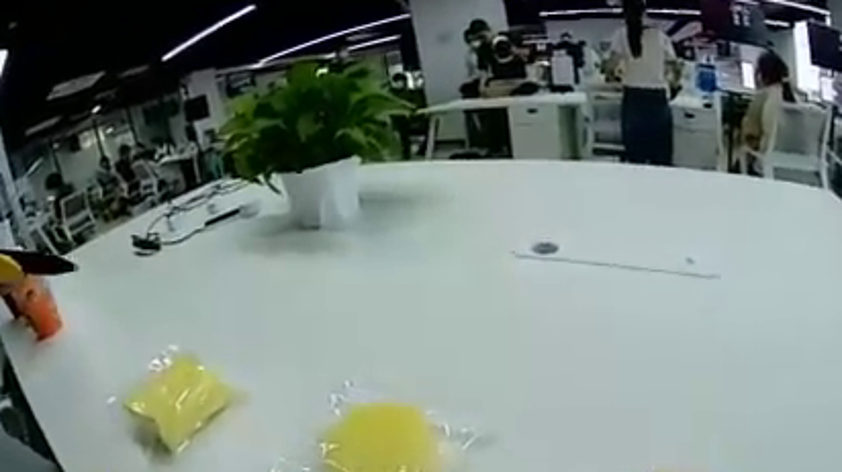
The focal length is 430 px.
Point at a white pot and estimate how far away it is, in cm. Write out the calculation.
Position in the image: (323, 193)
Opposite edges: (291, 205), (359, 190)
Apparent size = √((359 − 291)² + (205 − 190)²) = 70 px
True size ≈ 13.8 cm
Distance = focal length × true size / apparent size = 430 × 13.8 / 70 = 84.8 cm
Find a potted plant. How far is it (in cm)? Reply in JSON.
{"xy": [305, 131], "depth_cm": 64.6}
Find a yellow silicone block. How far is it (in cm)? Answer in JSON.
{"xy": [381, 448], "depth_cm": 27.0}
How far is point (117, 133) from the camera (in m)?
4.873
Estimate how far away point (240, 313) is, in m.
0.581
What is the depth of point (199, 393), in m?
0.372
